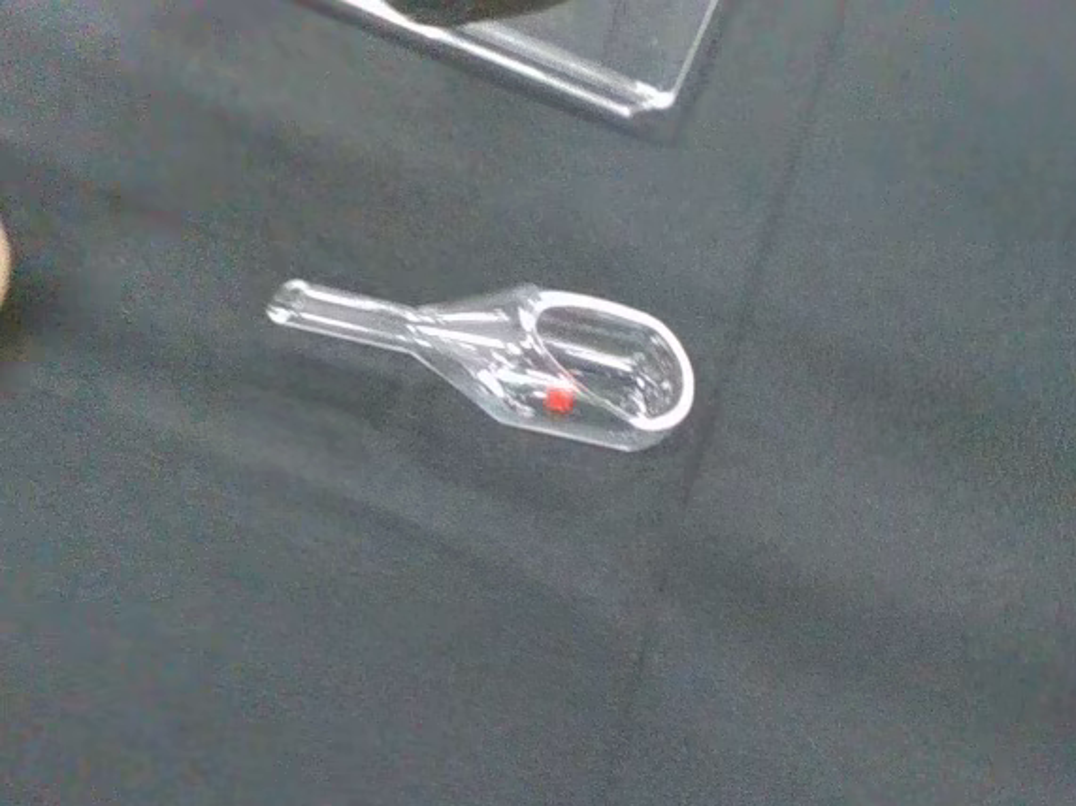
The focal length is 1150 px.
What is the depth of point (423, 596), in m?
0.270
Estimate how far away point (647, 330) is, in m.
0.298
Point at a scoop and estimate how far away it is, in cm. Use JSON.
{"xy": [585, 368], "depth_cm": 29.1}
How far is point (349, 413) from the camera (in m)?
0.289
